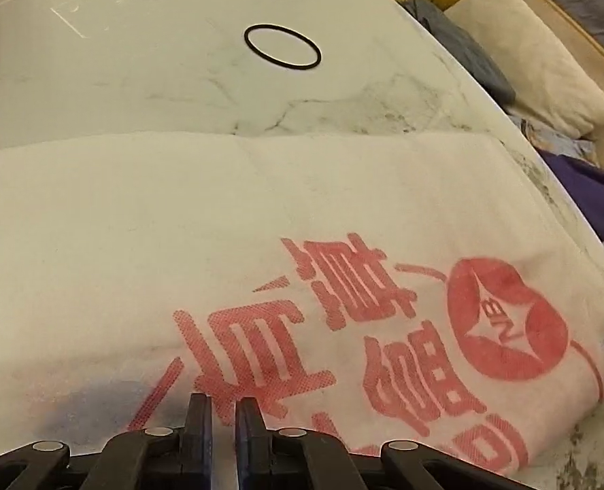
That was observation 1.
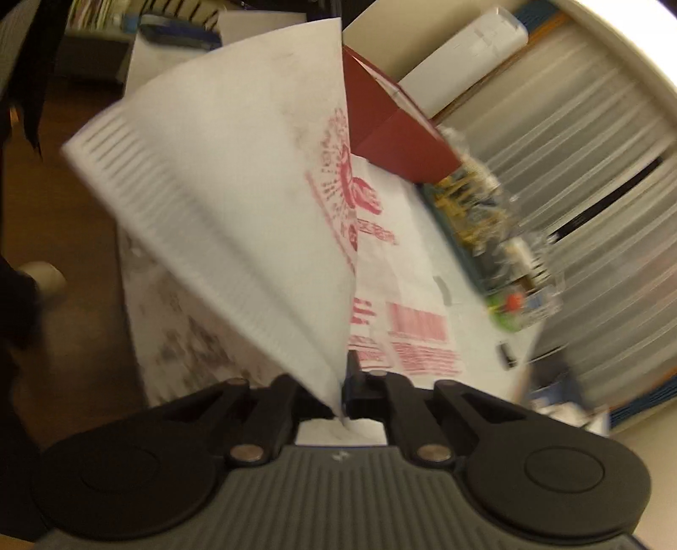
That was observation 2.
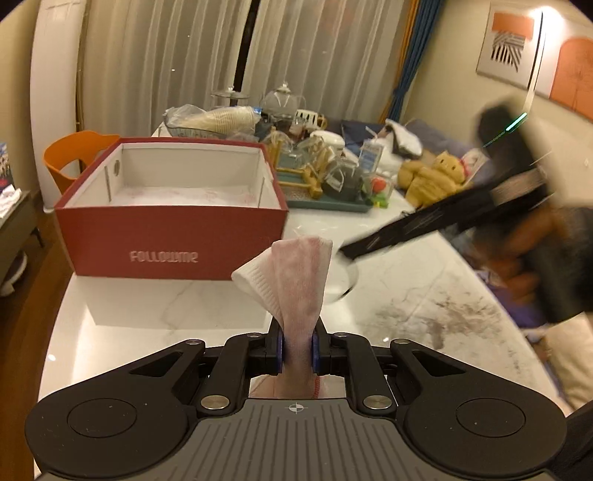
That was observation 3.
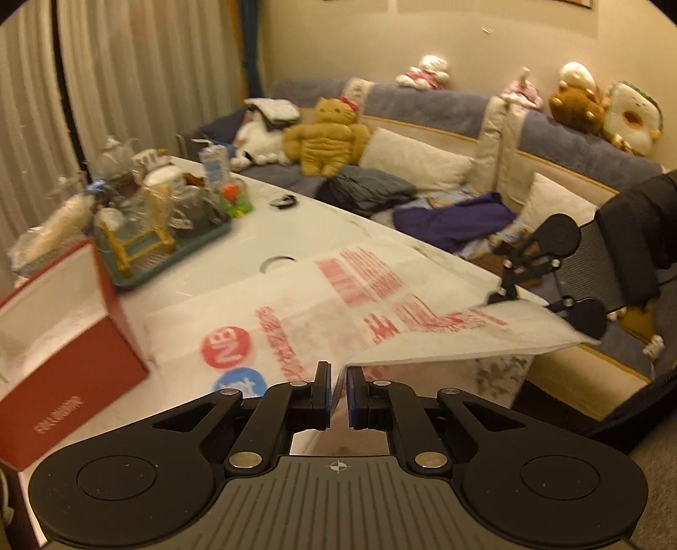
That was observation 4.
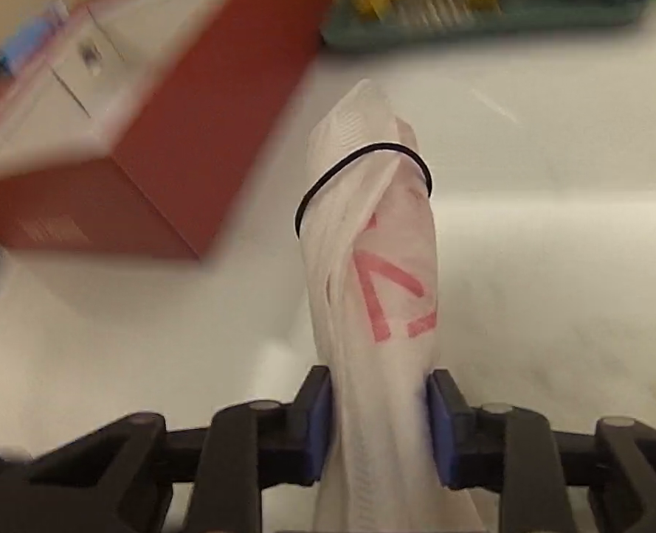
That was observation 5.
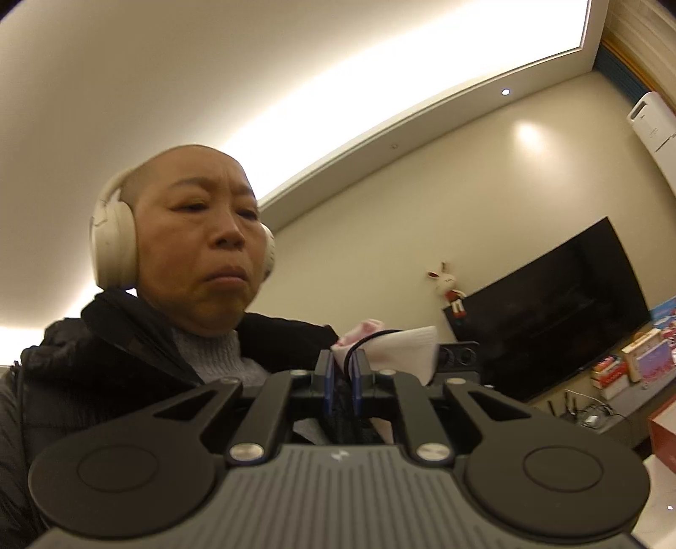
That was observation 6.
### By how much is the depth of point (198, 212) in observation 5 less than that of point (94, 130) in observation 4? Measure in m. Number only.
0.845

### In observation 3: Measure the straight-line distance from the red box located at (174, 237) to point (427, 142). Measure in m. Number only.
2.001

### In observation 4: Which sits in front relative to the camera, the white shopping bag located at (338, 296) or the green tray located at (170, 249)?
white shopping bag

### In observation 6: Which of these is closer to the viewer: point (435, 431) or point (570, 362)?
point (435, 431)

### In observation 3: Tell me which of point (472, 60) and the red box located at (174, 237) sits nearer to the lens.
red box located at (174, 237)

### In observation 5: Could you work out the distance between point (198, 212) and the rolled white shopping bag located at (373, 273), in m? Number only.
0.196

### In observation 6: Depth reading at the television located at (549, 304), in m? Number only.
1.464

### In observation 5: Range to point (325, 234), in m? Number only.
0.142

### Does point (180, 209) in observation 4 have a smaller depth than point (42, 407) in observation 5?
No.

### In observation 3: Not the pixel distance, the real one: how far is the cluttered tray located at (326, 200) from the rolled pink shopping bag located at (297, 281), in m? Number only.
0.476

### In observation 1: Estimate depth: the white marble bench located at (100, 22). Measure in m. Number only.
0.278

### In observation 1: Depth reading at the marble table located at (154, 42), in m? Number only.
0.282

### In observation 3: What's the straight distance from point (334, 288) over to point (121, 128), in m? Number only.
1.946

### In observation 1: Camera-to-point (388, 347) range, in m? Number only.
0.195

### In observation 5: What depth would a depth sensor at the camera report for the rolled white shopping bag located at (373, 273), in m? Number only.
0.135

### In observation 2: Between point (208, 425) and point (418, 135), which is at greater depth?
point (418, 135)

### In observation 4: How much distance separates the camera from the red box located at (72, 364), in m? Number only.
0.242

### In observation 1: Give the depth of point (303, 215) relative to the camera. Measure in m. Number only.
0.222

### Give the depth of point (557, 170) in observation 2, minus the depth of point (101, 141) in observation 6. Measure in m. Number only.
0.430

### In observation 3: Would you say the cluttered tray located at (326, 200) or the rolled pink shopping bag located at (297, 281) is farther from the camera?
cluttered tray

